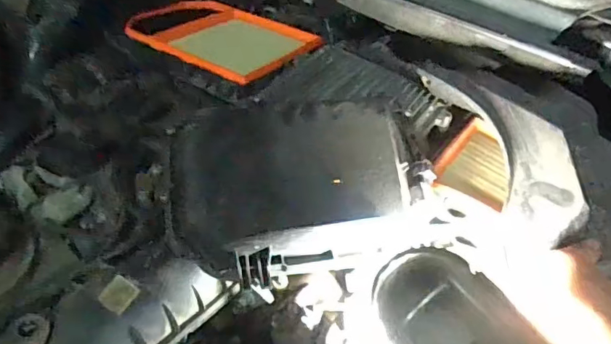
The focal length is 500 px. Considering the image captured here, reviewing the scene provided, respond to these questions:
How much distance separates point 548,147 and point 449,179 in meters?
0.116

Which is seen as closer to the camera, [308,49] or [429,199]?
[429,199]

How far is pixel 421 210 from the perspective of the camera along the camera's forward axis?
0.429 meters

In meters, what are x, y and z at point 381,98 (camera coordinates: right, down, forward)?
(0.083, -0.080, 0.552)

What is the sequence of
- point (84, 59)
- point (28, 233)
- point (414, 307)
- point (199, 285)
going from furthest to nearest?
1. point (84, 59)
2. point (28, 233)
3. point (199, 285)
4. point (414, 307)

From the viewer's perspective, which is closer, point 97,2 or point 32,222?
point 32,222

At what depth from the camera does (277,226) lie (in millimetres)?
399

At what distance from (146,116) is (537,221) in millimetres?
413

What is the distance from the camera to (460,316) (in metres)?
0.320

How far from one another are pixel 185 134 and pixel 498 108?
0.969ft

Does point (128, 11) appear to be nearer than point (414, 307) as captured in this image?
No

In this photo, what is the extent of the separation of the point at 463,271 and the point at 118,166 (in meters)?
0.331

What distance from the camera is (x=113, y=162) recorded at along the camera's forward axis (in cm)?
49.1

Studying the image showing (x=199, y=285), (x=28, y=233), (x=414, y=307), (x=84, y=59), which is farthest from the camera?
(x=84, y=59)

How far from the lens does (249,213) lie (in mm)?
407

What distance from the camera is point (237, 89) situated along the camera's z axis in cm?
60.9

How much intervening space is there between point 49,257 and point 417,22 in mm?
450

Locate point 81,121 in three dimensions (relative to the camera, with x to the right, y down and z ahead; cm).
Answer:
(-24.9, -5.6, 55.4)

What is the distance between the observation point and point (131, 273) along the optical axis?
1.376ft

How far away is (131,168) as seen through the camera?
1.602 feet

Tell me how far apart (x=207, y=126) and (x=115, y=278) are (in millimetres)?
165

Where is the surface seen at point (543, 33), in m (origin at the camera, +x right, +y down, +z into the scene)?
(0.233, -0.135, 0.499)

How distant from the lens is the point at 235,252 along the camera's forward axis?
0.396m
